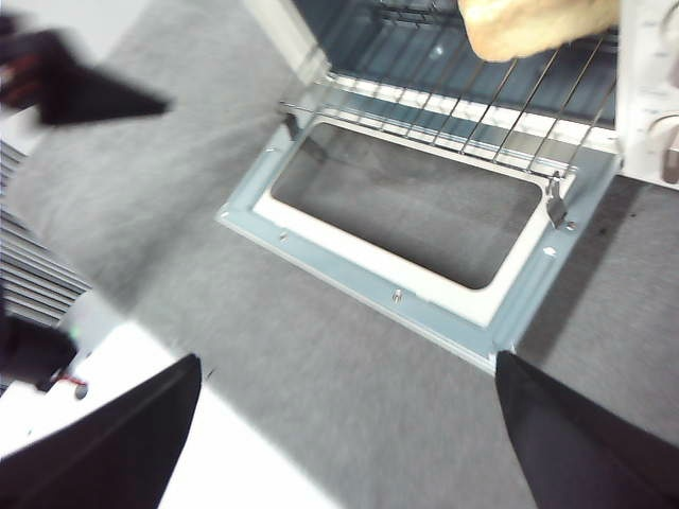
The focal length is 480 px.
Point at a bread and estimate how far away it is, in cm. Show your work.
Location: (505, 29)
Edges: (467, 30), (603, 30)
Size in pixels = 603 − 467 = 136 px
Physical size ≈ 8.5 cm
Depth = focal length × physical size ÷ size in pixels = 480 × 8.5 ÷ 136 = 30.0 cm
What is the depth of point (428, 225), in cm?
39.8
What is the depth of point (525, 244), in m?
0.33
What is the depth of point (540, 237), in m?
0.32
